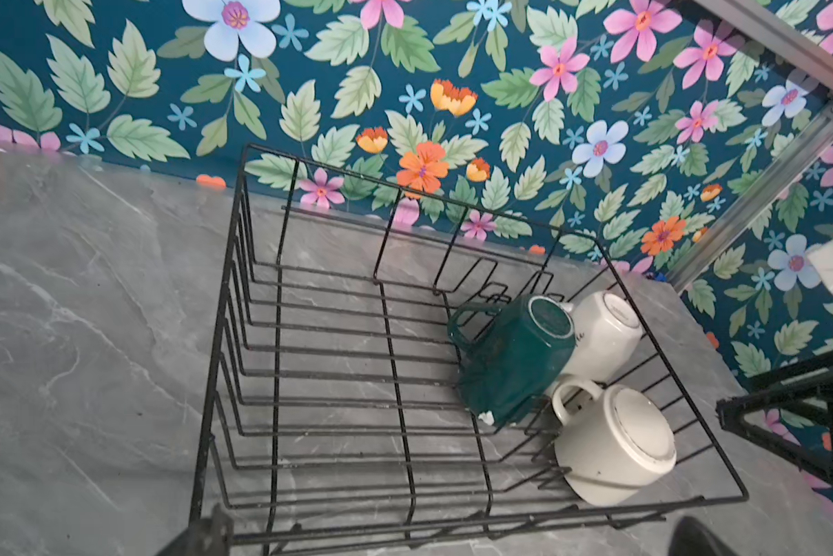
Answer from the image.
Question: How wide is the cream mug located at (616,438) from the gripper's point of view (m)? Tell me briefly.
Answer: 0.110 m or so.

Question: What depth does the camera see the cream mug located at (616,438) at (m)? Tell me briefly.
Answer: Close to 0.406 m.

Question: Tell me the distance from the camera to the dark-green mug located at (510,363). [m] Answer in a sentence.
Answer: The depth is 0.417 m.

